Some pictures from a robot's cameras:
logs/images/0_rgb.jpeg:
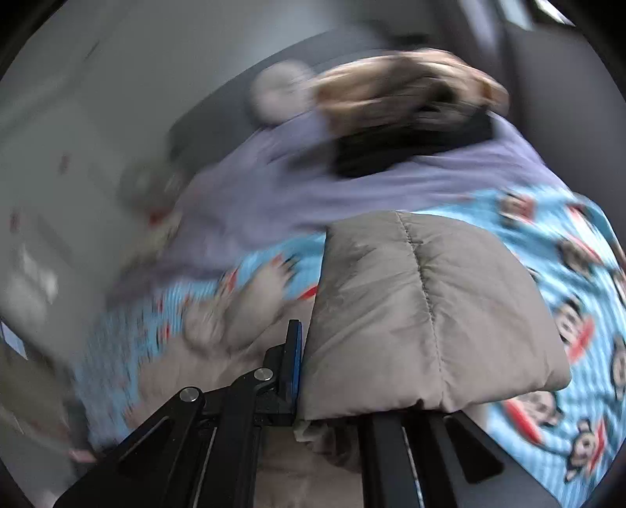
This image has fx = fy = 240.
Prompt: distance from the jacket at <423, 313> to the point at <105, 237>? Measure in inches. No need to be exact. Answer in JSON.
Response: {"estimate_in": 92}

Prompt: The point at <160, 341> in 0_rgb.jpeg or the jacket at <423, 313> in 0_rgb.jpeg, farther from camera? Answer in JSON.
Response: {"estimate": "point at <160, 341> in 0_rgb.jpeg"}

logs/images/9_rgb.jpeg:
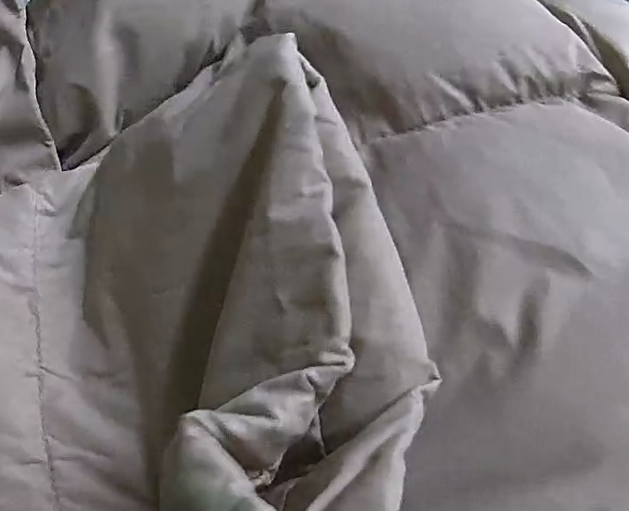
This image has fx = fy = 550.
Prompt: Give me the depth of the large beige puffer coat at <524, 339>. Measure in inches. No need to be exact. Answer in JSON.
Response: {"estimate_in": 4}

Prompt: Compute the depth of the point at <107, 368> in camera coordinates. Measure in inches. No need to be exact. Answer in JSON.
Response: {"estimate_in": 4}

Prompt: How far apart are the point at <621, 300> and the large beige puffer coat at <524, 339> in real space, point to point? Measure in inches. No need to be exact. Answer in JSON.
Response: {"estimate_in": 1}

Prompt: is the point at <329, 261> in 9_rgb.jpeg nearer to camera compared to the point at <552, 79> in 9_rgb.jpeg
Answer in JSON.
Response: {"estimate": true}

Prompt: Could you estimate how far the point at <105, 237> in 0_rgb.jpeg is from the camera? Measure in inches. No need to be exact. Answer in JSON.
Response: {"estimate_in": 60}

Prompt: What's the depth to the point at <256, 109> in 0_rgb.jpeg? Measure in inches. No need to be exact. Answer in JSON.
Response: {"estimate_in": 44}

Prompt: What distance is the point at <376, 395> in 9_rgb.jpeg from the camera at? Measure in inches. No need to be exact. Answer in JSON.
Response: {"estimate_in": 4}

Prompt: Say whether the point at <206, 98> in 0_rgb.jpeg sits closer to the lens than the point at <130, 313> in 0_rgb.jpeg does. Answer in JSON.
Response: {"estimate": false}

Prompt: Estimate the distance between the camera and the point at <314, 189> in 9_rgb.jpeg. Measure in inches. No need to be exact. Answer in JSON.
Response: {"estimate_in": 4}

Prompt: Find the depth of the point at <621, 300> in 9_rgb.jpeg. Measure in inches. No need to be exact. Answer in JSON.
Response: {"estimate_in": 4}

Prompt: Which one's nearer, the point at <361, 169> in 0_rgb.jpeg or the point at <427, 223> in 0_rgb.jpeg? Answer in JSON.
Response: {"estimate": "point at <427, 223> in 0_rgb.jpeg"}

